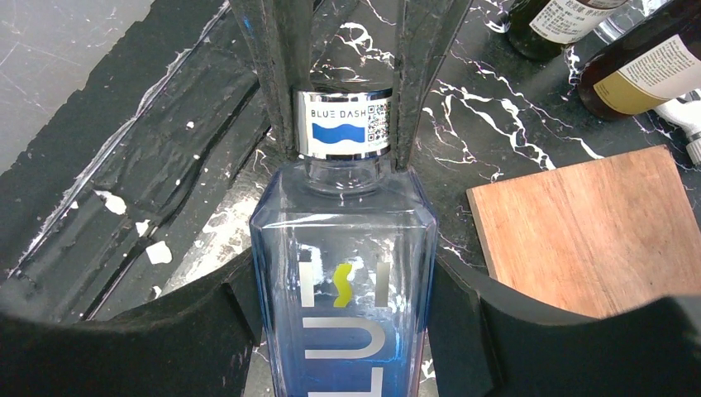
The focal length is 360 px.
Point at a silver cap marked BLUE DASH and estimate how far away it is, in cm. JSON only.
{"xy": [341, 117], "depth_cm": 10.8}
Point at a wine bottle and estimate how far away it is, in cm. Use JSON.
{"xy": [550, 24], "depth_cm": 32.0}
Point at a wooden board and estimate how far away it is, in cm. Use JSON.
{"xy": [588, 227], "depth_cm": 33.2}
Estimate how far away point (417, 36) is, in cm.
9.7
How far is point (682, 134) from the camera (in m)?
0.380
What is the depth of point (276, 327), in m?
0.122
